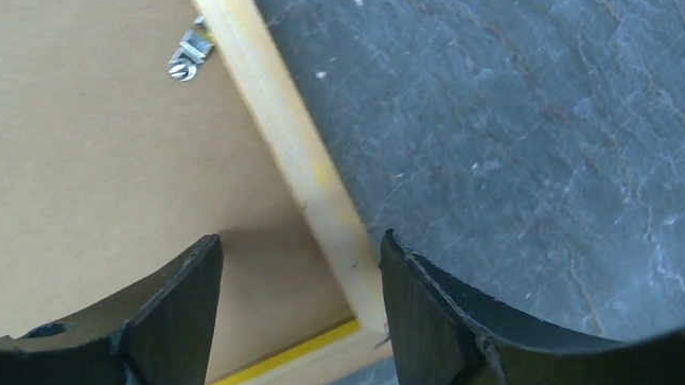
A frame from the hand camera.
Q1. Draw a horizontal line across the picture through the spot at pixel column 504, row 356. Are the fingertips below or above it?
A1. above

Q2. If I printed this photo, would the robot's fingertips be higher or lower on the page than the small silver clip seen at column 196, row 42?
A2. lower

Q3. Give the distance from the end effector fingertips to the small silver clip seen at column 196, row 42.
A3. 71mm

